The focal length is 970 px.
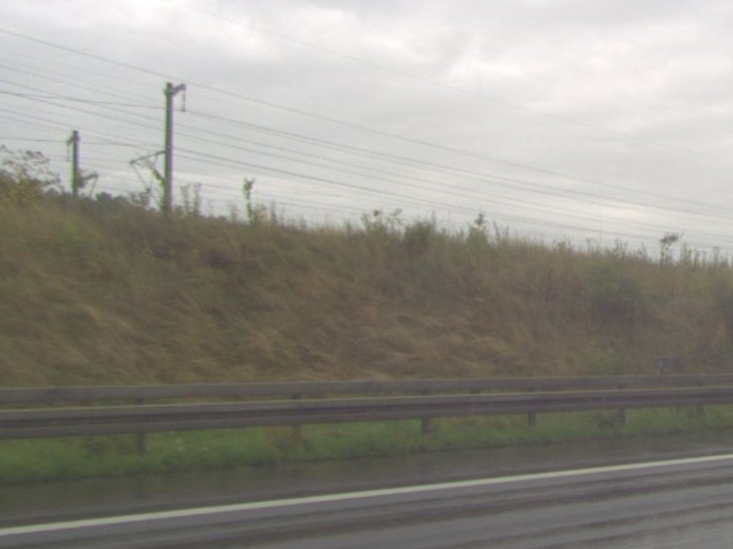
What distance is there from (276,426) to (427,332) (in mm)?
7054

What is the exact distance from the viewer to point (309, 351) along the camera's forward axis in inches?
703

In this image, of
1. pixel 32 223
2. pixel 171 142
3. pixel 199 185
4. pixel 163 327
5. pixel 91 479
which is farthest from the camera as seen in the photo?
pixel 171 142

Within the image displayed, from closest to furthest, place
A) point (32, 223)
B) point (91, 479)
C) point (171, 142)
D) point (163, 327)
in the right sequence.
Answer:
point (91, 479) < point (163, 327) < point (32, 223) < point (171, 142)

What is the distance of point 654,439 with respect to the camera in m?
15.5

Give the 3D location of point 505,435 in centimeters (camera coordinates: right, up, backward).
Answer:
(204, -226, -1407)

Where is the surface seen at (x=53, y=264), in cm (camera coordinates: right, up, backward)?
(-523, 12, -1813)

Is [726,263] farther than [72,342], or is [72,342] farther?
[726,263]

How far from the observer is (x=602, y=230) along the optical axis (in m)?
27.1

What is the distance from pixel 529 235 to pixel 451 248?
3102mm

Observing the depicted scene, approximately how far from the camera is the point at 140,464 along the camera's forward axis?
455 inches

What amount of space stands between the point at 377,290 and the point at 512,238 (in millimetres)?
6641

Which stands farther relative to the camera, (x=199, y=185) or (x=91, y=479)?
(x=199, y=185)

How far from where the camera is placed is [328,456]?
1261 cm

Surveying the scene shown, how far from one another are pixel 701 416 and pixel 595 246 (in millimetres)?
12277

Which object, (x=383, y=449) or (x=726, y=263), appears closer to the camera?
(x=383, y=449)

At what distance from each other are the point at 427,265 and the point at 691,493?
13.3 meters

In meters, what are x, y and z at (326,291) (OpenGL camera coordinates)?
(-0.73, -0.34, -20.04)

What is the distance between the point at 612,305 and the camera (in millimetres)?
23179

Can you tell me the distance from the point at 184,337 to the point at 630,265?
14586 mm

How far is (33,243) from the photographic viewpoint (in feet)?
61.7

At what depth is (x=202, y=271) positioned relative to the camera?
19280mm

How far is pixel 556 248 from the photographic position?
26.6 m
